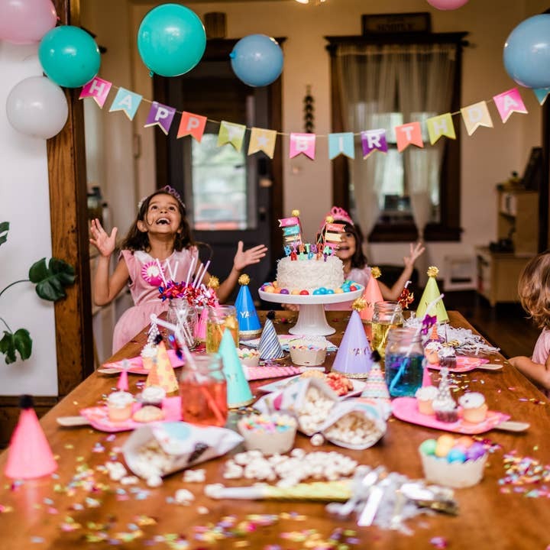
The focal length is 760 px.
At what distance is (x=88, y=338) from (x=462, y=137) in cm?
485

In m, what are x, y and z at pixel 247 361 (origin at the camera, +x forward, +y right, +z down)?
(2.04, -0.07, 0.23)

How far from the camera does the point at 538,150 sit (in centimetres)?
672

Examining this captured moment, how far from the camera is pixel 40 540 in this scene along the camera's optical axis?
1124 mm

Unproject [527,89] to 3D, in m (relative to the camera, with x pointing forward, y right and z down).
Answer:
(7.02, 2.33, -1.71)

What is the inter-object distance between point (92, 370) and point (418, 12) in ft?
16.2

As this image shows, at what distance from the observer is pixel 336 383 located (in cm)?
179

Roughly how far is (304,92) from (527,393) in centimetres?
574

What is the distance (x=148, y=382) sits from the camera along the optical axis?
6.00 ft

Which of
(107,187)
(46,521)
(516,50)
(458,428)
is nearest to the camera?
(46,521)

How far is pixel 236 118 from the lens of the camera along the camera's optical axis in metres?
7.29

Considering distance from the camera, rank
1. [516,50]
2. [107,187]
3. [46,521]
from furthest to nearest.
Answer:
1. [107,187]
2. [516,50]
3. [46,521]

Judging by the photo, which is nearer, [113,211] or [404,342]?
[404,342]

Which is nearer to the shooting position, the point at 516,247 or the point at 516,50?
the point at 516,50

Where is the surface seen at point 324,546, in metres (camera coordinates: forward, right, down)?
(1.10, 0.07, 0.39)

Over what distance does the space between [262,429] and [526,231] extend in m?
5.85

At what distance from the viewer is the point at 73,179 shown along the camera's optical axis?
3422 millimetres

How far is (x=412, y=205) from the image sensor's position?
288 inches

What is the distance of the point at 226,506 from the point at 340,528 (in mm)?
193

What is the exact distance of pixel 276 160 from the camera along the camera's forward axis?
7.23 metres

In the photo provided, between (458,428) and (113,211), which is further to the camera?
(113,211)

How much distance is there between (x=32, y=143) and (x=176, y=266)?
3.19 ft

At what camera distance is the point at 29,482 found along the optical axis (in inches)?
52.2
